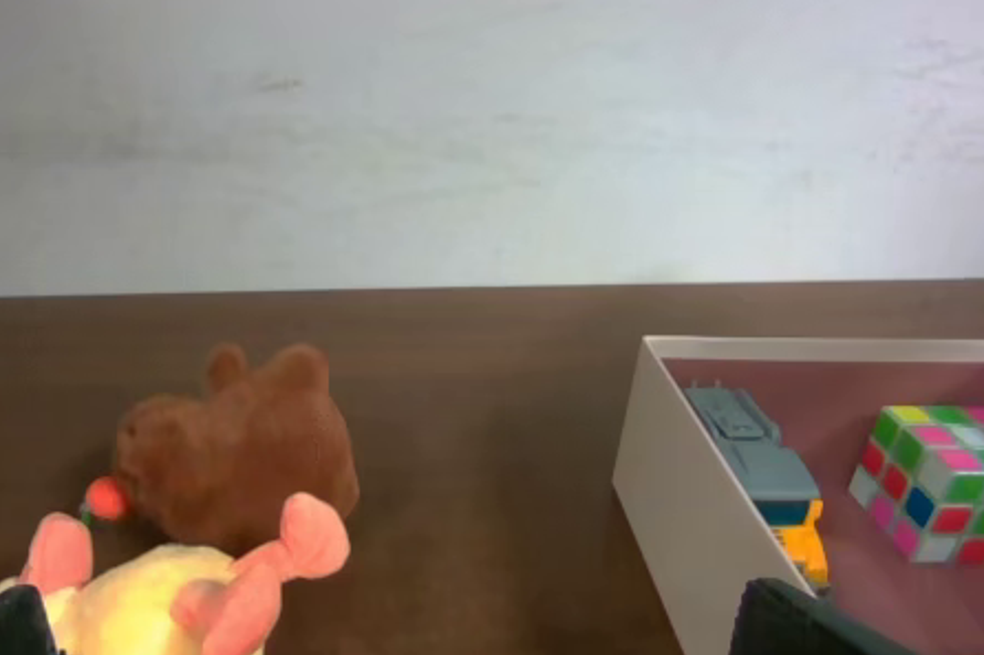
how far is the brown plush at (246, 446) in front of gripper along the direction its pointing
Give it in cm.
Around 20.4 centimeters
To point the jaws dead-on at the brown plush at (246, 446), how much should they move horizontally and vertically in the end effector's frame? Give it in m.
Left 0.070 meters; down 0.102 meters
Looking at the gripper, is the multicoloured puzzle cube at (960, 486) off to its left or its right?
Right
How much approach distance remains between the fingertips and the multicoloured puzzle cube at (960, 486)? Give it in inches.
Around 7.7 inches
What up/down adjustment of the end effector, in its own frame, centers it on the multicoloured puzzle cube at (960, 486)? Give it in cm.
Down 11.8 centimeters
